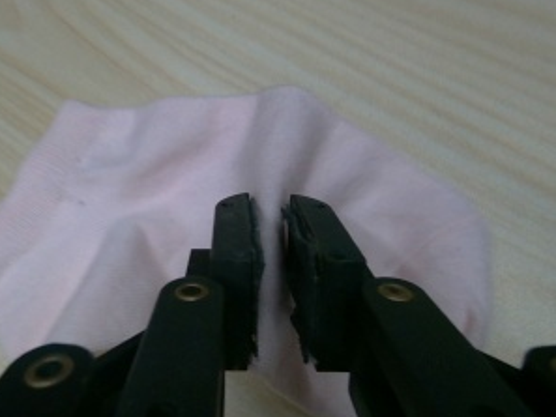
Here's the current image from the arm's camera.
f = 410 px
Of the spot at pixel x=339, y=107 and the spot at pixel x=68, y=371, nearest the camera position is the spot at pixel x=68, y=371.
Of the spot at pixel x=285, y=27 and the spot at pixel x=444, y=268, the camera is farther from the spot at pixel x=285, y=27.
The straight-line distance between the spot at pixel x=40, y=165 and the spot at pixel x=444, y=268 is 13.6 cm.
Judging by eye, the spot at pixel x=437, y=129 is 13.8 cm from the camera.
Judging by eye, the spot at pixel x=450, y=232 is 12.6 cm from the camera.
